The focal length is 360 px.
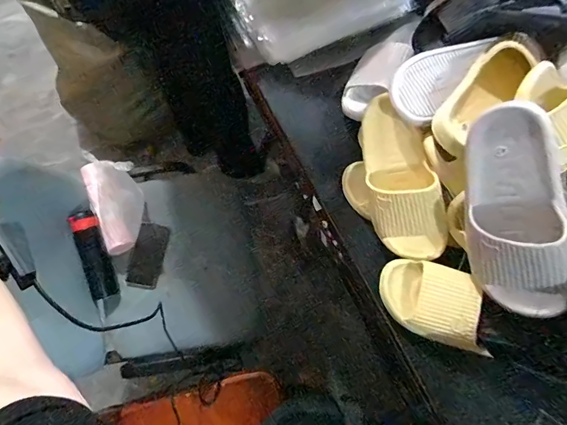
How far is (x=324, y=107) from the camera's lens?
744mm

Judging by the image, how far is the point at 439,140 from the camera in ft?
1.721

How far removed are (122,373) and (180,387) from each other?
0.145 m

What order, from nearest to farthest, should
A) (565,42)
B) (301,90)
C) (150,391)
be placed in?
(565,42)
(301,90)
(150,391)

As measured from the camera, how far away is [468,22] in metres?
0.632

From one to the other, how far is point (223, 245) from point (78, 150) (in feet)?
3.940

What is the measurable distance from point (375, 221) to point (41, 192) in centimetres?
71.2

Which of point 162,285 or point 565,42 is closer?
point 565,42

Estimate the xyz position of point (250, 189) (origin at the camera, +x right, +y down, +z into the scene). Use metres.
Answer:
(-0.083, -0.055, 0.882)

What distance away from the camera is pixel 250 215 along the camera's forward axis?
0.896 metres

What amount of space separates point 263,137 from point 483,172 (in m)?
0.461

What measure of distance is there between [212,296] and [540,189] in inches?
28.20

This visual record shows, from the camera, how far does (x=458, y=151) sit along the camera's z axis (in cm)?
52.0

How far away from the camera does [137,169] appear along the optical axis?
0.938 m

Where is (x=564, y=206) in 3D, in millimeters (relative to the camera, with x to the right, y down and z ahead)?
(330, -8, 465)

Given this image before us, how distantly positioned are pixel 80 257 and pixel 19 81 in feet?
4.599

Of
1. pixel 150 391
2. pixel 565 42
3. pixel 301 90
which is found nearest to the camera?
pixel 565 42

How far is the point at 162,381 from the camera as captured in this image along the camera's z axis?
0.862m

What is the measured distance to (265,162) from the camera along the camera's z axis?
844 mm

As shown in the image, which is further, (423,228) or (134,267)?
(134,267)

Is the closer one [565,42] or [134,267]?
[565,42]

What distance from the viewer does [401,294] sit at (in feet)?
1.918

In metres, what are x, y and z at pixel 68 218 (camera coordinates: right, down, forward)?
(-0.520, 0.015, 0.834)
